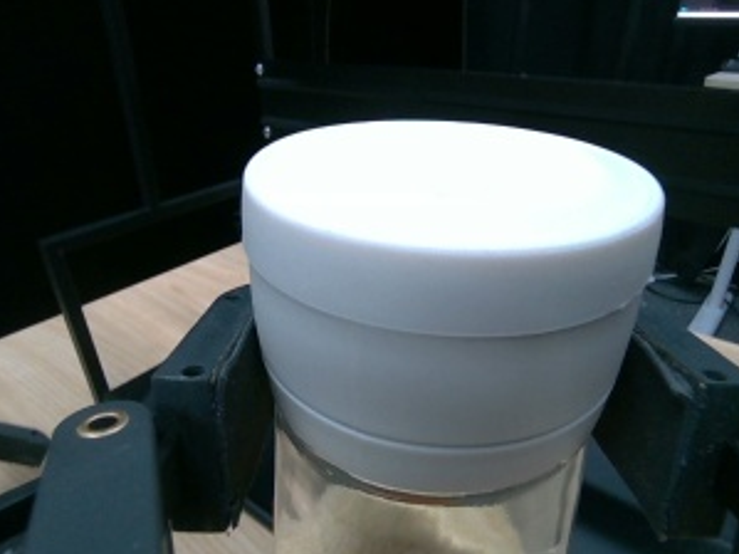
I want to know how far the spot at (737, 186) is from the camera. Give it in mm. -> 229
Find the distance between the spot at (320, 82) and the camera. Give it in mm. -> 354
how far the spot at (480, 463) from the spot at (737, 186)
Give it in mm. -> 227
Can you tell how far the spot at (480, 463) is from the camera? Give it in mm. -> 67
